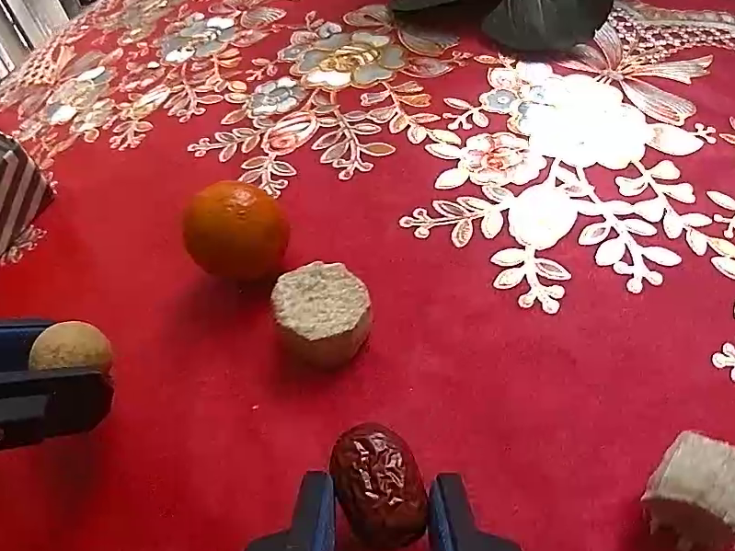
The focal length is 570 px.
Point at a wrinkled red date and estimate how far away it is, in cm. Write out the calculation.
Position in the image: (373, 468)
Endpoints: (354, 426), (402, 546)
Size in pixels = √((402 - 354)² + (546 - 426)²) = 129 px
True size ≈ 2.9 cm
Depth = focal length · true size / size in pixels = 570 · 2.9 / 129 = 12.8 cm
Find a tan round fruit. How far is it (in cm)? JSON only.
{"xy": [71, 344], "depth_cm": 14.1}
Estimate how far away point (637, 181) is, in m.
0.18
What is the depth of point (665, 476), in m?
0.11
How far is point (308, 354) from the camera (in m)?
0.16
